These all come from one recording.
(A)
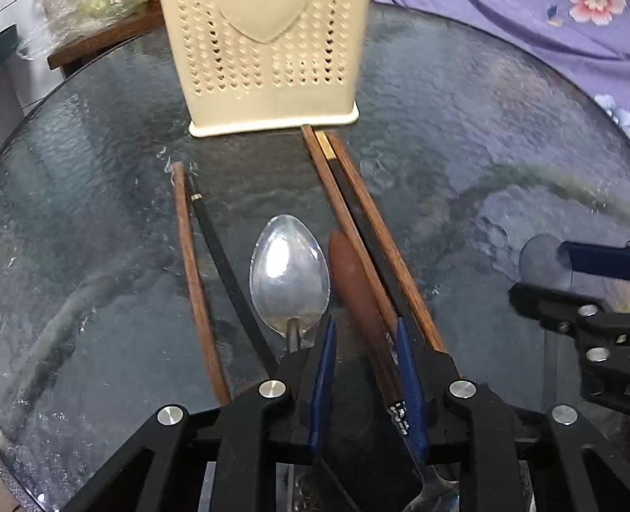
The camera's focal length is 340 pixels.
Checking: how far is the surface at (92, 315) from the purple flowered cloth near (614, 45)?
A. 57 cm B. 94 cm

B.

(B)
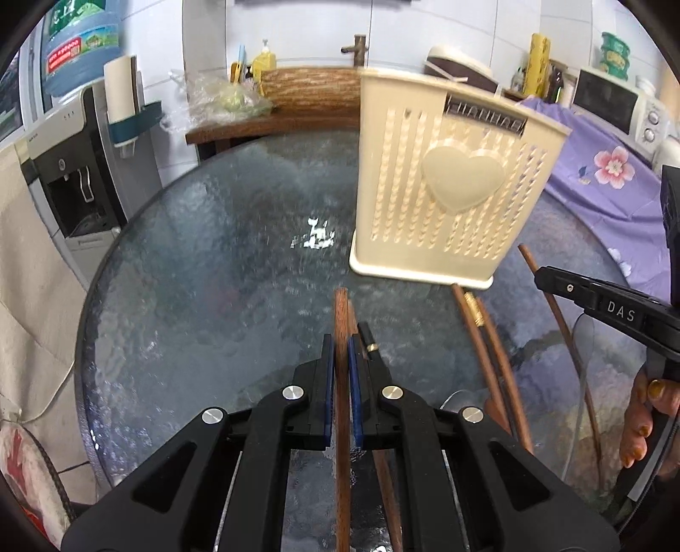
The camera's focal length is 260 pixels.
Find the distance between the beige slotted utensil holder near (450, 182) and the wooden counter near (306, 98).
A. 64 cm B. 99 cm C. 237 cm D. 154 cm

A.

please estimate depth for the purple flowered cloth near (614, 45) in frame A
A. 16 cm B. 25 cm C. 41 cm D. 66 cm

C.

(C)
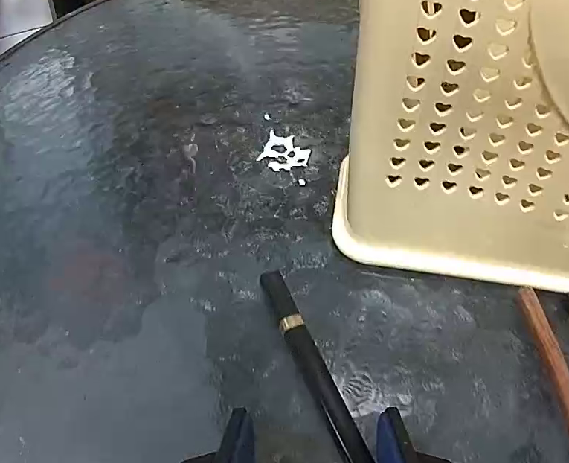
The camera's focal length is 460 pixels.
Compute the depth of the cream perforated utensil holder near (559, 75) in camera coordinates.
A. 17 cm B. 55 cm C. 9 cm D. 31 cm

C.

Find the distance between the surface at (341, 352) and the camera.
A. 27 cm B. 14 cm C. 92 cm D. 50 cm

B.

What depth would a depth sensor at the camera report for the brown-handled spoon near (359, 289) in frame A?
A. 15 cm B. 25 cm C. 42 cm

A.

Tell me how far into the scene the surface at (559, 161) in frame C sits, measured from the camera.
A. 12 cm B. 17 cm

A.

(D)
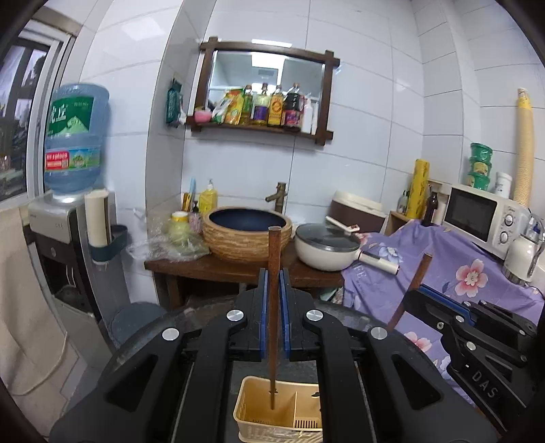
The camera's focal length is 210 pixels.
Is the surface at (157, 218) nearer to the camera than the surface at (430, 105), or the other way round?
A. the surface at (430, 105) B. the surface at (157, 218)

B.

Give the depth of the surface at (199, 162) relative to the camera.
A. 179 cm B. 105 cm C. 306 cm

B.

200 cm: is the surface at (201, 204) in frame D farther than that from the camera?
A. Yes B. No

B.

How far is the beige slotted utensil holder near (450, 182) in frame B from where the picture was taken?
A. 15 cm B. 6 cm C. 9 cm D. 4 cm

A.

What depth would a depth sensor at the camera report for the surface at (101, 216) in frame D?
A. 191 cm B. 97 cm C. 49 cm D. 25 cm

C.

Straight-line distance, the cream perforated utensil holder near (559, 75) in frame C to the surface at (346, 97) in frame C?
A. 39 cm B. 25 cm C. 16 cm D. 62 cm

C.

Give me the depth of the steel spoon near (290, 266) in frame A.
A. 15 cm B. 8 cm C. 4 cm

A.

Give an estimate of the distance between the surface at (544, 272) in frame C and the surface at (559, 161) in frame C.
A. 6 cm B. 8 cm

A.

